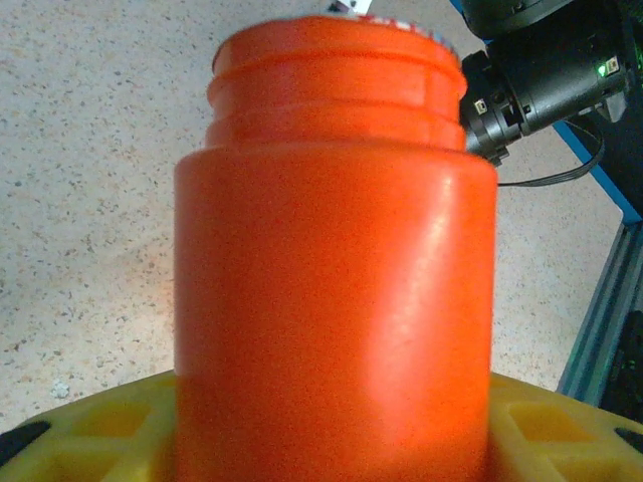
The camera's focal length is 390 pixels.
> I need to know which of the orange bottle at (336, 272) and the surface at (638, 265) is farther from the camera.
the surface at (638, 265)
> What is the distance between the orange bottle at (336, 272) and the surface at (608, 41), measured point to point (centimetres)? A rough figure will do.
22 centimeters
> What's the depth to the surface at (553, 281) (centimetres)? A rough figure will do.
43 centimeters
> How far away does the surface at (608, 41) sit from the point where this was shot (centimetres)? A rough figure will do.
18 centimeters
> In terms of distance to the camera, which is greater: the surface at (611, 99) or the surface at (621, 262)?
the surface at (621, 262)
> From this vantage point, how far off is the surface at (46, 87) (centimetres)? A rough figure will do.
26 centimeters
